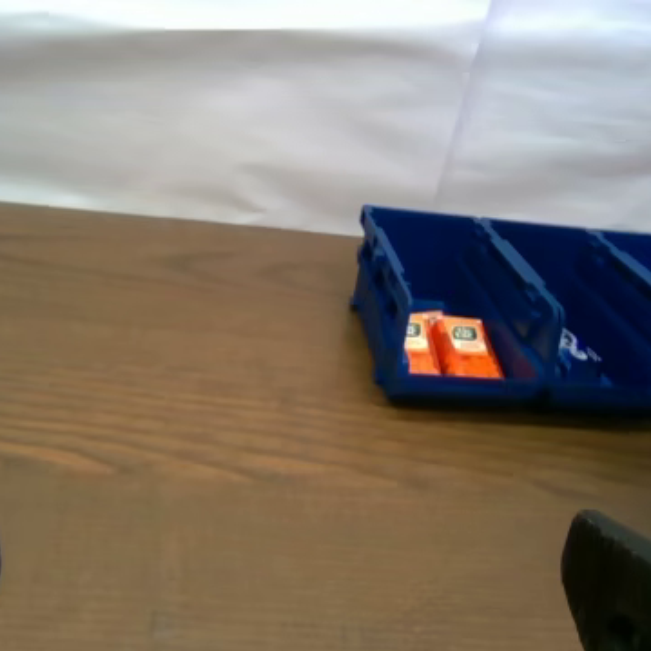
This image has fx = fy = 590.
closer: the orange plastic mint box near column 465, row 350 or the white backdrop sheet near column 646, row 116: orange plastic mint box
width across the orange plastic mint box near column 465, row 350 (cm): 3.8
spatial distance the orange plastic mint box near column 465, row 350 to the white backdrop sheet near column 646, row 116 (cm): 35.6
